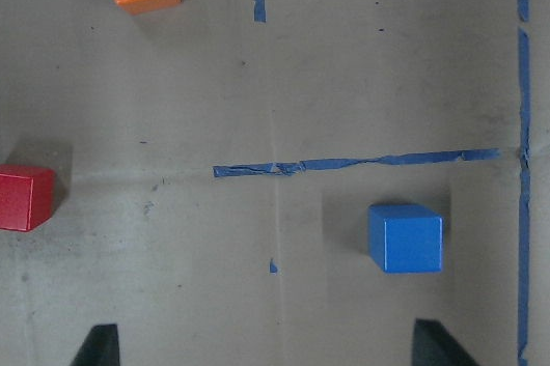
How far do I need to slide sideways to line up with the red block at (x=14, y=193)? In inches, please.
Looks like 7.6 in left.

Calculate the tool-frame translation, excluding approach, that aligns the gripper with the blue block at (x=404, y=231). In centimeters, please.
Shift 13.5 cm right and 3.0 cm down.

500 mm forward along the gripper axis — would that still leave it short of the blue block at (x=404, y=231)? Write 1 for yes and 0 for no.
0

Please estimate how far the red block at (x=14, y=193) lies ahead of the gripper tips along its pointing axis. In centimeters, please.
It's 25.1 cm.

